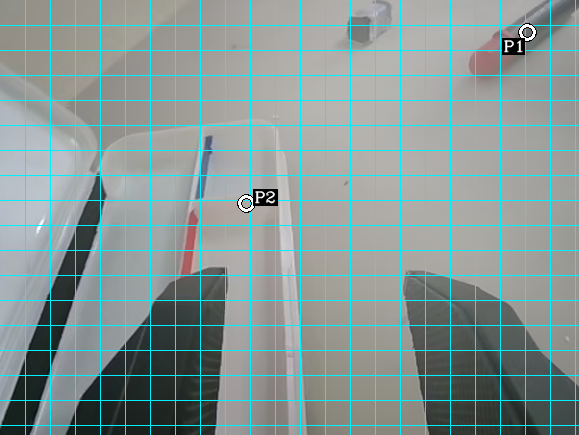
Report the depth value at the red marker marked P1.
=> 32.8 centimeters
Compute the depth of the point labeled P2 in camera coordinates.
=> 22.3 centimeters
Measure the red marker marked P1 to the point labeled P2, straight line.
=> 22.3 centimeters
